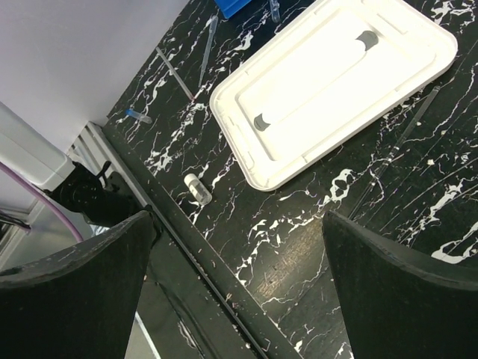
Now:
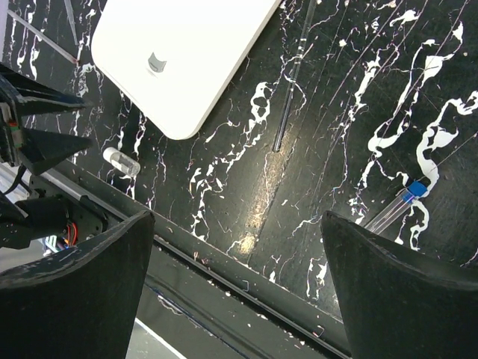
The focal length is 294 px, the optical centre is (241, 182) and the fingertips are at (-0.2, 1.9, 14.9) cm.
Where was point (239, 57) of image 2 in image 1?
[336, 143]
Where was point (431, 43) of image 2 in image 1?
out of view
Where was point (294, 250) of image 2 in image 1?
[329, 328]
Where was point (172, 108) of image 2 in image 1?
[261, 161]
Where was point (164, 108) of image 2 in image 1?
[254, 160]
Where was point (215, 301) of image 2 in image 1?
[232, 348]
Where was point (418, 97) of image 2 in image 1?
out of view
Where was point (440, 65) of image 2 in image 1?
out of view
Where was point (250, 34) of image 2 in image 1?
[351, 129]
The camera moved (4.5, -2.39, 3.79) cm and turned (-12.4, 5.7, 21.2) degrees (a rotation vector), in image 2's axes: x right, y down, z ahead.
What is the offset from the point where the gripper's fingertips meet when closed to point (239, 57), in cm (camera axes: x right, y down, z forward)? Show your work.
In image 1: (336, 143)
Lens distortion: small
Without the rotation = (336, 143) rotated by (12.4, -5.7, -21.2) degrees = (277, 50)
Disparity in x = 277 - 239 = 38 px
Pixels from centre = 277 - 241 = 36 px
Depth = (focal length * move right - pixels from centre * move ahead) / disparity = (294 * 4.5 - 36 * 3.79) / 38 = (1323 - 136.44) / 38 = 1186.56 / 38 = 31.2 cm
Right of the camera = (x - centre x) * depth / focal length = (239 - 241) * 31.2 / 294 = -0.2 cm
Down from the camera = (y - centre y) * depth / focal length = (57 - 182) * 31.2 / 294 = -13.3 cm
From the fingertips = (right, down, depth) - fingertips = (-0.2, -13.3, 31.2) - (-0.2, 1.9, 14.9) = (0.0, -15.2, 16.3) cm
Would the fingertips close on that exact spot? no
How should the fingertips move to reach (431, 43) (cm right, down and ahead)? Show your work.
In image 1: out of view, so can't triangulate
Estimated depth ~ 24.5 cm
Right of the camera ~ 16.1 cm
Down from the camera ~ -11.8 cm
From the fingertips = (right, down, depth) - fingertips = (16.1, -11.8, 24.5) - (-0.2, 1.9, 14.9) = (16.3, -13.7, 9.6) cm
Would the fingertips close on that exact spot? no
